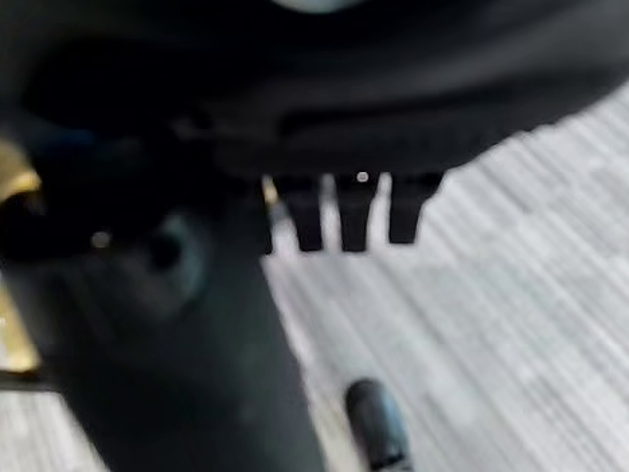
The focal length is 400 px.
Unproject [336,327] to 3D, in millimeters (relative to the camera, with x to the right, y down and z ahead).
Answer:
(34, 137, 606)

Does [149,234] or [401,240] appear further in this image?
[401,240]

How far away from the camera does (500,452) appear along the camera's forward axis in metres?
0.49

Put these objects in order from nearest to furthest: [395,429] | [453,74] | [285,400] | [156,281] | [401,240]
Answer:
[453,74]
[156,281]
[285,400]
[401,240]
[395,429]

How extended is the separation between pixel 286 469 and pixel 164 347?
0.05 metres

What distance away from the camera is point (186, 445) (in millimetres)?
86

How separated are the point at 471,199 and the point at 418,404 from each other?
31.4cm

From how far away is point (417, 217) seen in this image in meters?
0.12

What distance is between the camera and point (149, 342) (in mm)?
74

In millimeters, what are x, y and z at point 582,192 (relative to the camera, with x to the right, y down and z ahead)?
(398, -65, 574)

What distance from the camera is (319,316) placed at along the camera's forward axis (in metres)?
0.62

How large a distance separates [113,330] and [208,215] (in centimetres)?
2.5

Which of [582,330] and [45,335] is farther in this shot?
[582,330]

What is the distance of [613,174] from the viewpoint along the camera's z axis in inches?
22.49

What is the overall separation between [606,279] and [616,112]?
0.886 feet

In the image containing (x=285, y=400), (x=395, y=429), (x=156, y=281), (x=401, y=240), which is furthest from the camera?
(x=395, y=429)

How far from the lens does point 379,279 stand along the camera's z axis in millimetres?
612

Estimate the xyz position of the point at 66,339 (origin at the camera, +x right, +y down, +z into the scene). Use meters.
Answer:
(-0.041, 0.017, 0.071)

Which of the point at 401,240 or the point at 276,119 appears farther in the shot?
the point at 401,240

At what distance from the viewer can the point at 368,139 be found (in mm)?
62

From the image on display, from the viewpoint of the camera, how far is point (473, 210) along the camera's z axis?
1.994 feet

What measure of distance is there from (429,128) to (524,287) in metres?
0.57

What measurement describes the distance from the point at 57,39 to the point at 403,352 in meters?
0.57
